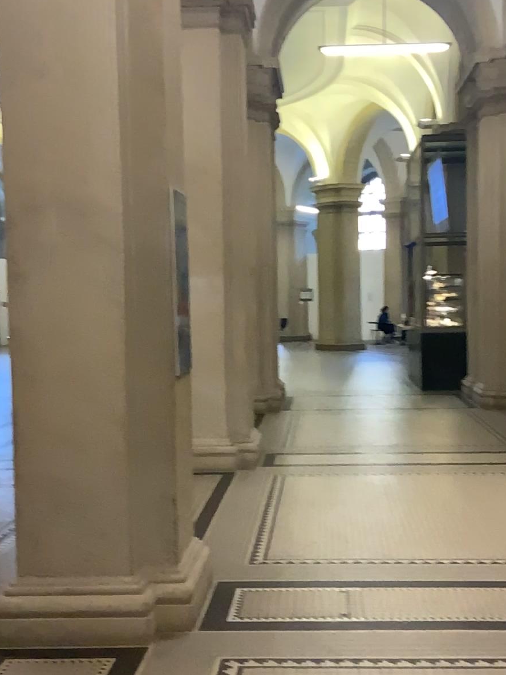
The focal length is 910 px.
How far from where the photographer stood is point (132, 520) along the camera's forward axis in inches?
167

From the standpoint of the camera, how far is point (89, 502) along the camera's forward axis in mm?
4235

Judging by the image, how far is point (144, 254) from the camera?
4299 millimetres

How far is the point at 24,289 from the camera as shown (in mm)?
4186

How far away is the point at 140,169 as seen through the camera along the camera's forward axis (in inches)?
168

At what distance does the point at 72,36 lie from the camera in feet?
13.6

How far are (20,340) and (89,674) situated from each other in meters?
1.48

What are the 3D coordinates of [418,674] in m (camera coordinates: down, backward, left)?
(1.37, -3.68, -0.67)

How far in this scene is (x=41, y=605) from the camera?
4.12m

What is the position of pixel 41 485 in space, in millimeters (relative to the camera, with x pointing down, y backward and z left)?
(677, -4210, 960)

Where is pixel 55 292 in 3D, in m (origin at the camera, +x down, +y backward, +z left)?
(-0.20, -4.16, 0.89)

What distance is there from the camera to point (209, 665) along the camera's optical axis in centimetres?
382

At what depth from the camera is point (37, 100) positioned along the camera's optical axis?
4.13m
